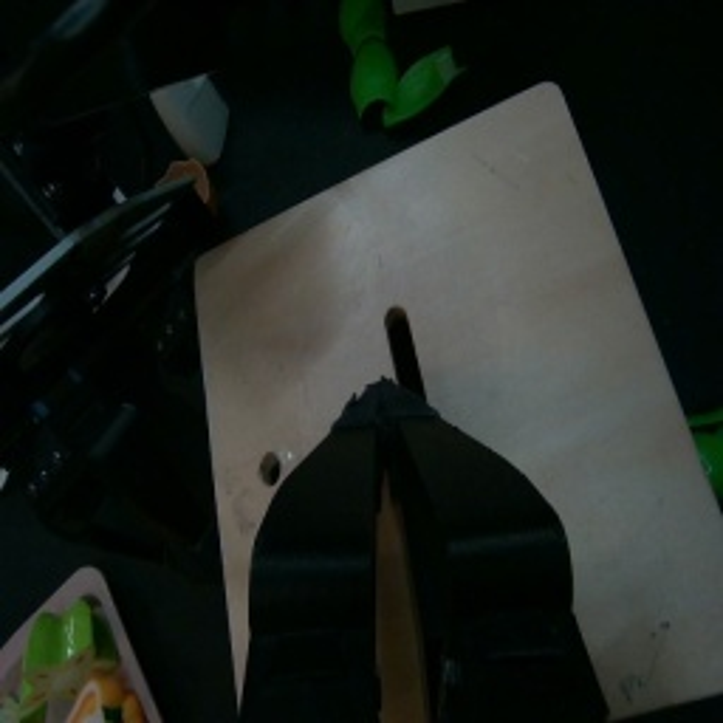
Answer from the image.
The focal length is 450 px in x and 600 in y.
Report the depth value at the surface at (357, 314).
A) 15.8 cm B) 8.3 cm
A
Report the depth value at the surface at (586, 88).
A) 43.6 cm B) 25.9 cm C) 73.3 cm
B
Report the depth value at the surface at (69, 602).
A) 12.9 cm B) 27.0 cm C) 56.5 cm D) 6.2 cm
B
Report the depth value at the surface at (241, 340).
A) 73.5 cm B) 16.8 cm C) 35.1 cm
B
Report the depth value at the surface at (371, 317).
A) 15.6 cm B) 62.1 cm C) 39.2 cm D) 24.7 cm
A
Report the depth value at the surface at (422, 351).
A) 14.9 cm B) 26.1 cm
A
